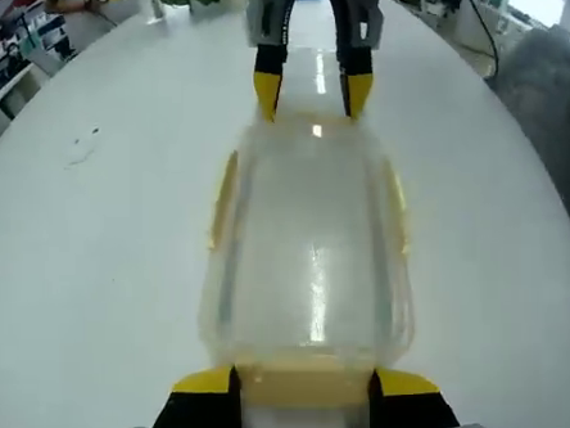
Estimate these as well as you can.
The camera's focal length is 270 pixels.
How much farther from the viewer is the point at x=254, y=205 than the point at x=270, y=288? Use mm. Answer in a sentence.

It's 35 millimeters farther away.

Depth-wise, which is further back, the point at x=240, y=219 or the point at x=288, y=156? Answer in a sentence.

The point at x=288, y=156 is further away.

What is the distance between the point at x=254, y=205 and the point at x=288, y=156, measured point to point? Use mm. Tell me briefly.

About 52 millimeters.

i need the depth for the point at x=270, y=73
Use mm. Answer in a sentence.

The camera is 190 millimeters from the point at x=270, y=73.

